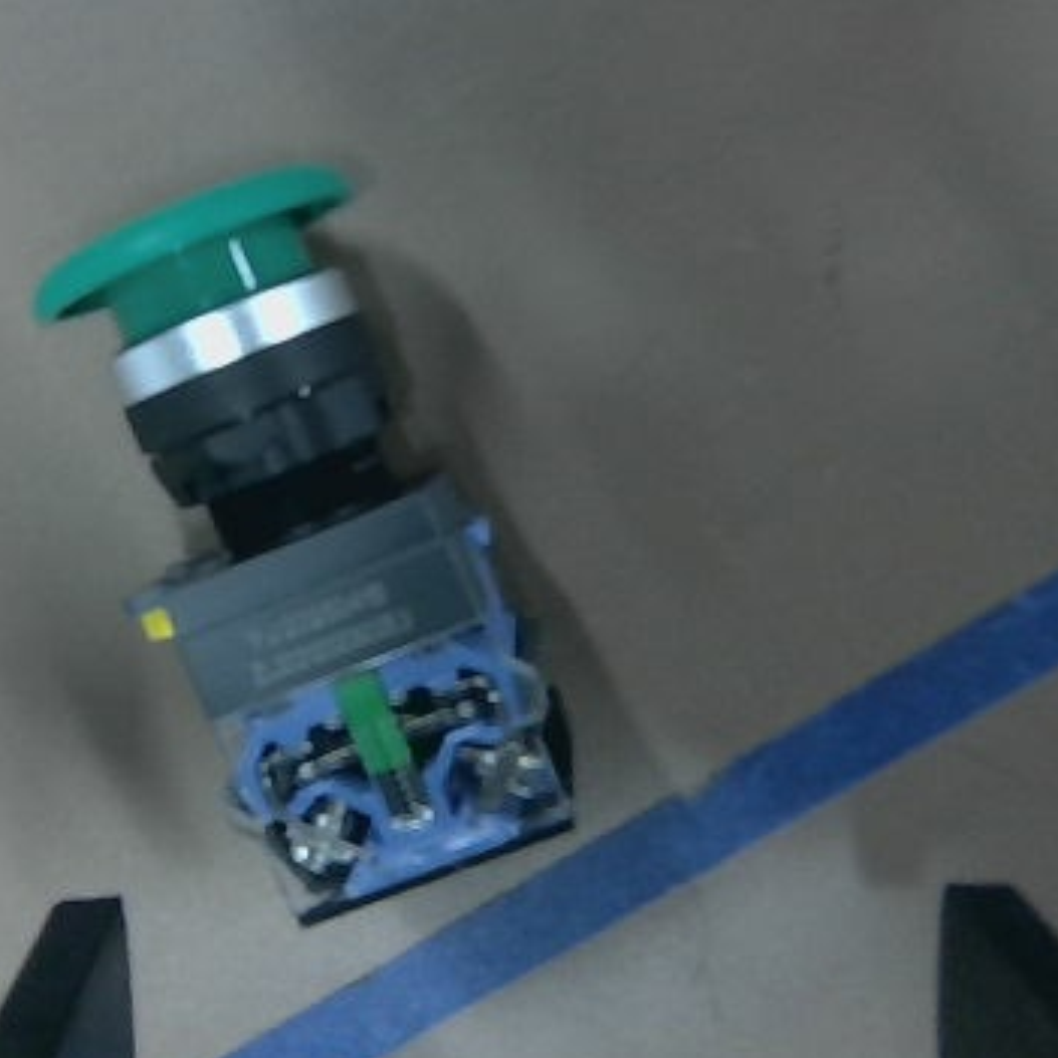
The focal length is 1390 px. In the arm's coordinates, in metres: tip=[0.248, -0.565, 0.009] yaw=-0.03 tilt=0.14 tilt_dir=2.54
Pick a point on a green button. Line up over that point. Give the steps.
Green button: pixel (302, 610)
Where the gripper would land: (529, 875)
Gap right in the image ~ -0.025 m
Gap up in the image ~ 0.037 m
Image right, in the arm's axes = (cos(yaw), sin(yaw)) = (cos(-0.03), sin(-0.03)) = (1.000, -0.030)
Image up, in the arm's axes = (-sin(yaw), cos(yaw)) = (0.030, 1.000)
Move = gap right * image right + gap up * image up = -0.025 * (1.000, -0.030) + 0.037 * (0.030, 1.000) = (-0.024, 0.038) m
Goal = tip + move = (0.248, -0.565) + (-0.024, 0.038) = (0.224, -0.527) m
Length of the move = sqrt((-0.024)**2 + 0.038**2) = 0.045 m
Lined up before moving (within 0.02 m)? 0.045 >= 0.02, so no
